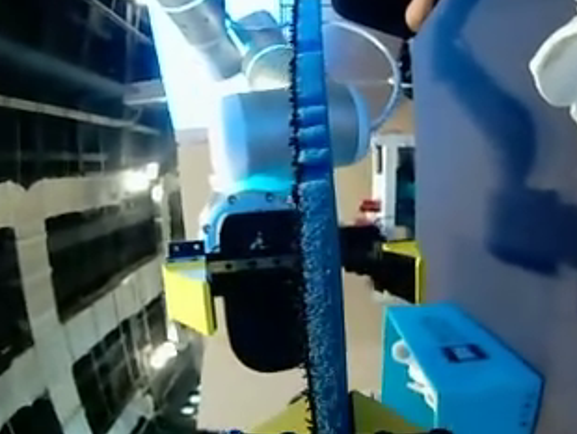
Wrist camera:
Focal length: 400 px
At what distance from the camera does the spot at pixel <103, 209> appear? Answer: 5.49 m.
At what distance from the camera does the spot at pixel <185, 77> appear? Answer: 1.90 m.
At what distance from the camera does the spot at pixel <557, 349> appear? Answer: 0.34 m.
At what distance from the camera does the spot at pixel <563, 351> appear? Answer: 0.33 m.
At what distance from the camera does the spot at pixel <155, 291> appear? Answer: 6.62 m.
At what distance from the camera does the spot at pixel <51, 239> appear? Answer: 4.50 m.
